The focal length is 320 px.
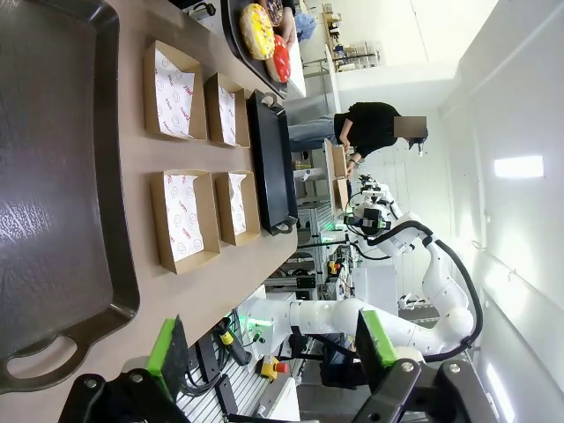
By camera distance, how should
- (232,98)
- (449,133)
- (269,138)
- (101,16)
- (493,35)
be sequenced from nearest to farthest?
(101,16) < (232,98) < (269,138) < (493,35) < (449,133)

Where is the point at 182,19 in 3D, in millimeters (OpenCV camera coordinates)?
(-185, -369, 502)

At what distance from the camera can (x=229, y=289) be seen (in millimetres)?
614

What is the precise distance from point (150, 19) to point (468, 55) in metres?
4.06

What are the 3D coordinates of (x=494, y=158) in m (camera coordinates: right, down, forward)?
(2.359, -0.634, 2.932)

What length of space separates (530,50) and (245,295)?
2847 mm

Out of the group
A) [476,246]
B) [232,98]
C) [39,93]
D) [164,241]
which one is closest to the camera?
[39,93]

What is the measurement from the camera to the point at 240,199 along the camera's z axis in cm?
70.0

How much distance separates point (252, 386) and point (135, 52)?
101.1cm

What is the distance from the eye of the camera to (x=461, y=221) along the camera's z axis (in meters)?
4.05

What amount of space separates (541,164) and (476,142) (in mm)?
1471

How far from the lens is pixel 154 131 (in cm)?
41.5

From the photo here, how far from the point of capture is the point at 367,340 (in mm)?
115

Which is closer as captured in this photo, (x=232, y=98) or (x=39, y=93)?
(x=39, y=93)

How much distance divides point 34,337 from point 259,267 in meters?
0.58

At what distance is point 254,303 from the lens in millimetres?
1015

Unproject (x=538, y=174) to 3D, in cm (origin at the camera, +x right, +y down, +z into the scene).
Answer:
(220.4, -34.8, 207.5)

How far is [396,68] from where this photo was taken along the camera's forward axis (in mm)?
3854

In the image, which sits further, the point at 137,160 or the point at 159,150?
the point at 159,150

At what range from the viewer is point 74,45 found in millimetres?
276

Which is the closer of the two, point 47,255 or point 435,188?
point 47,255

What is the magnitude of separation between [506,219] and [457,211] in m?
1.28

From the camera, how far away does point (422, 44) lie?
11.933 ft
